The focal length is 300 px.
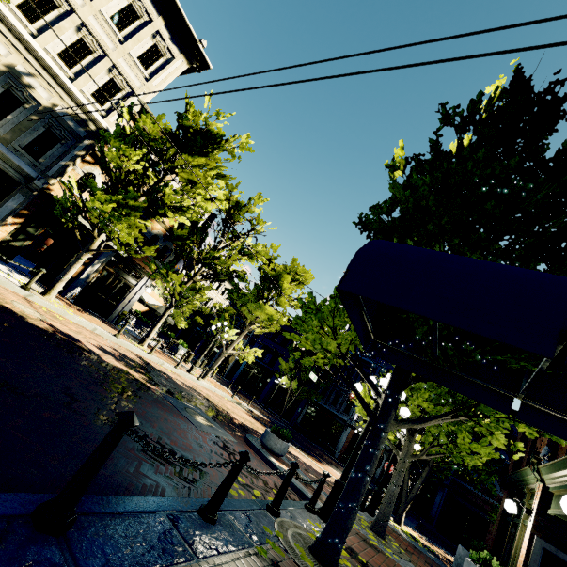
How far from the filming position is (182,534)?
3129 mm

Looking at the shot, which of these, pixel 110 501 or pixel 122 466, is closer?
pixel 110 501

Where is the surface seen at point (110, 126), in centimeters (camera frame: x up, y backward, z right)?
(744, -1435, -818)

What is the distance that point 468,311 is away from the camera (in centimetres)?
272

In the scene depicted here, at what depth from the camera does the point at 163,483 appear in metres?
4.20

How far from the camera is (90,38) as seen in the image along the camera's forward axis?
1296 centimetres

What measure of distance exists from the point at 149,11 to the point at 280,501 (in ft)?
65.4

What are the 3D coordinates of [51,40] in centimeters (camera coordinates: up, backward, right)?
(962, -1203, -920)

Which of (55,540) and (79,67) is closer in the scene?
(55,540)

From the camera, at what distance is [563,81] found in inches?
231

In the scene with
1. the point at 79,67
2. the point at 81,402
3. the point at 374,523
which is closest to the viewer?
the point at 81,402

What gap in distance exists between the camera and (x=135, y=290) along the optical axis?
710 inches

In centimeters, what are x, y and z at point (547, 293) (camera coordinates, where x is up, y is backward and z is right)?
(-9, -257, 230)

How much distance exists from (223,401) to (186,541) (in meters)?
14.9

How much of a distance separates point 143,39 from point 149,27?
26.5 inches

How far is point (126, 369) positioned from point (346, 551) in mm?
7507

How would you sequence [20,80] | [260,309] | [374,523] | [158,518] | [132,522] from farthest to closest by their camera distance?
1. [260,309]
2. [20,80]
3. [374,523]
4. [158,518]
5. [132,522]

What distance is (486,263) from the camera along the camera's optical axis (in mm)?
3143

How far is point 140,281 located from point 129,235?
6602 millimetres

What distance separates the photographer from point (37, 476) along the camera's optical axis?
2.87 metres

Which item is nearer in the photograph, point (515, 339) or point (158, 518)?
point (515, 339)

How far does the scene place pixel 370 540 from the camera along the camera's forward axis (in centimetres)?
771

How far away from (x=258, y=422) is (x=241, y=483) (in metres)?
12.4
